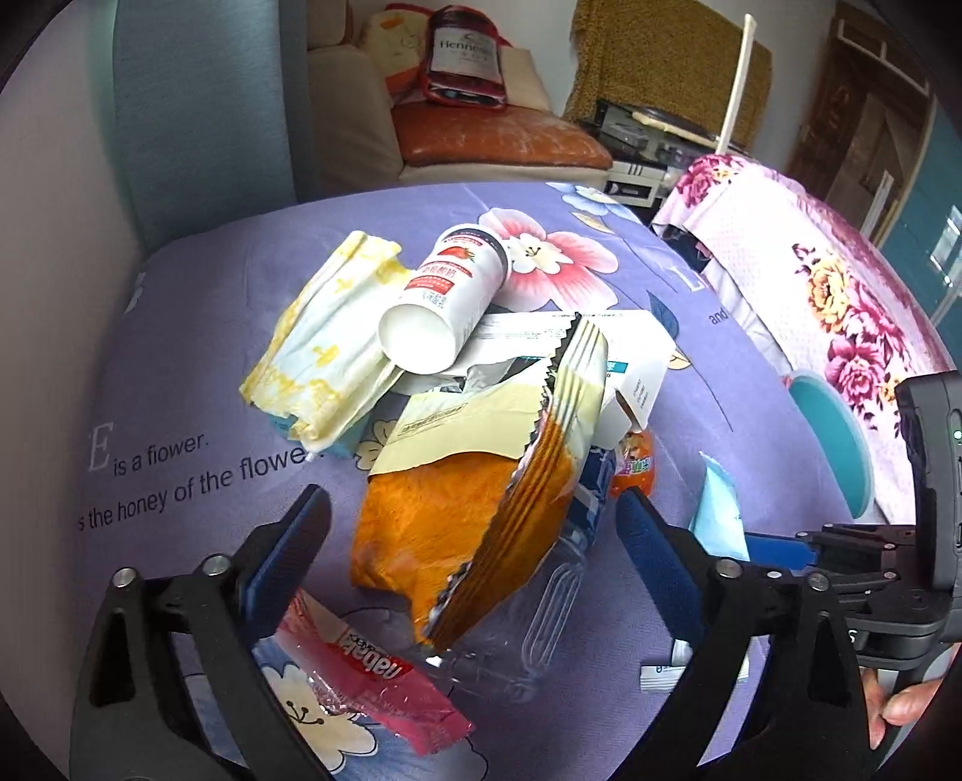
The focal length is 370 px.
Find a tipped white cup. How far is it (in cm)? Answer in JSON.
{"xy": [448, 300], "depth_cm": 17.5}
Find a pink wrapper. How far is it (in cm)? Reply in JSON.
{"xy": [367, 672], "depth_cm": 8.8}
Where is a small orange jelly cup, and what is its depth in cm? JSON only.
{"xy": [634, 462], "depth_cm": 18.8}
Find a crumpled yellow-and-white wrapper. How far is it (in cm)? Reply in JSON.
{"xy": [327, 336], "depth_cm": 18.9}
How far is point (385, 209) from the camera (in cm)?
34.5
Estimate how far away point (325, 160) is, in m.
0.685
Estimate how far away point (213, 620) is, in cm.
4.7
